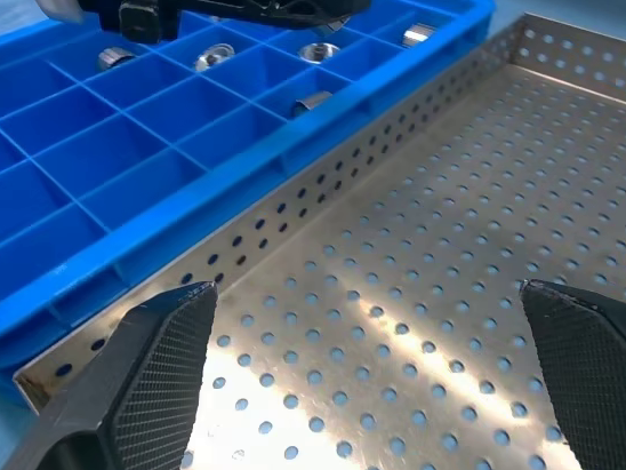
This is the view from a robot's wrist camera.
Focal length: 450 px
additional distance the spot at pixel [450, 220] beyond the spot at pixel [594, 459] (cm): 20.2
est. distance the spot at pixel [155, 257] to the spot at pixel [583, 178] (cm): 27.2
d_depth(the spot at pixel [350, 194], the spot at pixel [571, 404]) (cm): 20.5
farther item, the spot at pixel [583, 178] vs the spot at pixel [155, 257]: spot at pixel [583, 178]
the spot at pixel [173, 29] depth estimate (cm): 17.6
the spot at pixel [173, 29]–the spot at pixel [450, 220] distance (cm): 18.4
